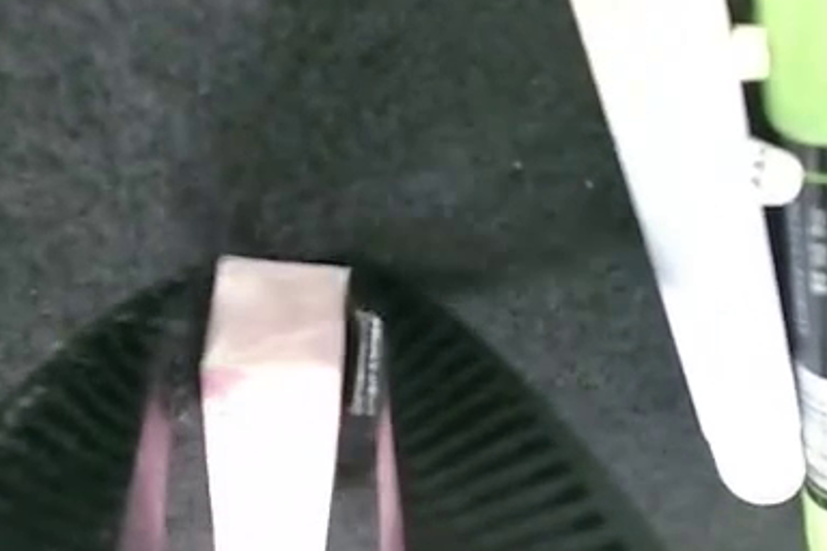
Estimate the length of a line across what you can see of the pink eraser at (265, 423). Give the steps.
Physical span ~ 1.7 cm
Edge pixels: (204, 419), (339, 429)
Apparent span = sqrt((339 - 204)**2 + (429 - 419)**2) = 135 px
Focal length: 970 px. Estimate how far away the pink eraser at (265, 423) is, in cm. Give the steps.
Distance from the camera = focal length * physical span / apparent span = 970 * 1.7 / 135 = 12.2 cm
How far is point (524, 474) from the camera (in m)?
0.09
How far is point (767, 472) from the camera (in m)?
0.13
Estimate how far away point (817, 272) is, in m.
0.10
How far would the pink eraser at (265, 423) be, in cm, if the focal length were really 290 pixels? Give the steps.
Distance from the camera = focal length * physical span / apparent span = 290 * 1.7 / 135 = 3.7 cm
